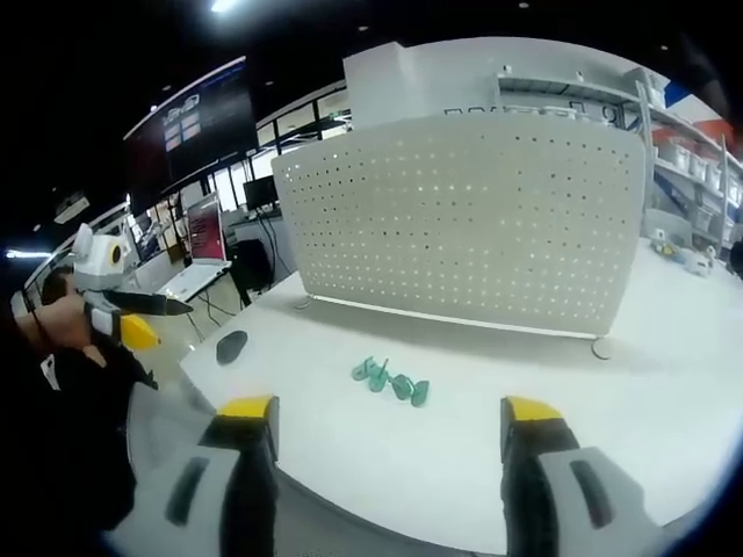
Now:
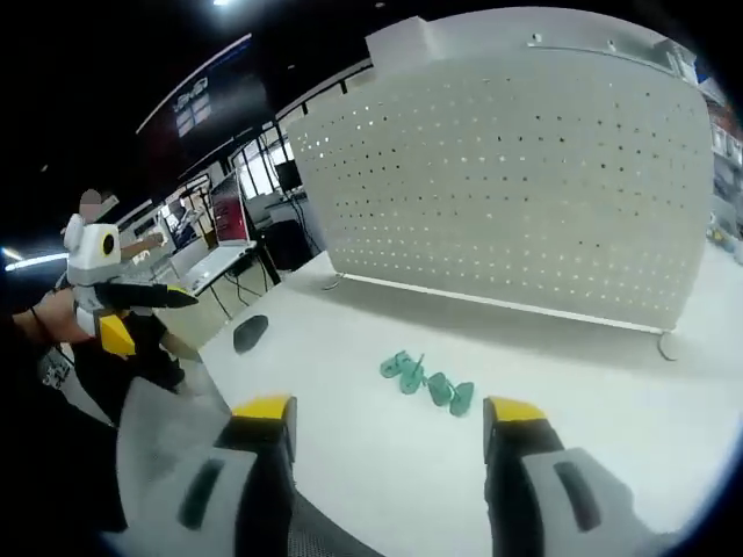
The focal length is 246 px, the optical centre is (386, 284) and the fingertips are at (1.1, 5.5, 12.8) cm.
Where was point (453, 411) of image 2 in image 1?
[414, 403]
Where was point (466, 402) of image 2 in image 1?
[423, 395]
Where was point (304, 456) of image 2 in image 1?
[287, 449]
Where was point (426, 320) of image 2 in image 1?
[389, 334]
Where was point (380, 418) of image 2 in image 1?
[354, 411]
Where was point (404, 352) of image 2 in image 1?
[371, 358]
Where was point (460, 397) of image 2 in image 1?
[419, 392]
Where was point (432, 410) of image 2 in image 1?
[396, 403]
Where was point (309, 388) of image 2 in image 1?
[290, 391]
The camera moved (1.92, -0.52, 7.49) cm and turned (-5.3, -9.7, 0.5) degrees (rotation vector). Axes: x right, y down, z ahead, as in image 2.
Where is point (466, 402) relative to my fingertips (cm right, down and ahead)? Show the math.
Same point in image 1: (423, 395)
Lens distortion: too large to triangulate
Estimated depth: about 24.2 cm
Right of the camera: about 8.9 cm
Down from the camera: about 13.1 cm
From the fingertips = (right, down, depth) - fingertips = (8.9, 13.1, 24.2) - (1.1, 5.5, 12.8) = (7.8, 7.6, 11.4) cm
Would the fingertips close on that exact spot? no
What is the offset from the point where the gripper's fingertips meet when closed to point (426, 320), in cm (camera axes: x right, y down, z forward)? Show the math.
Same point in image 1: (389, 334)
Lens distortion: small
Corrected for the turn = (389, 334) rotated by (5.3, 9.7, -0.5) degrees = (431, 311)
Shift in y = 311 - 320 = -9 px, too small to triangulate
Estimated depth: about 38.6 cm
Right of the camera: about 6.4 cm
Down from the camera: about 5.8 cm
From the fingertips = (right, down, depth) - fingertips = (6.4, 5.8, 38.6) - (1.1, 5.5, 12.8) = (5.3, 0.3, 25.8) cm
Would the fingertips close on that exact spot? no
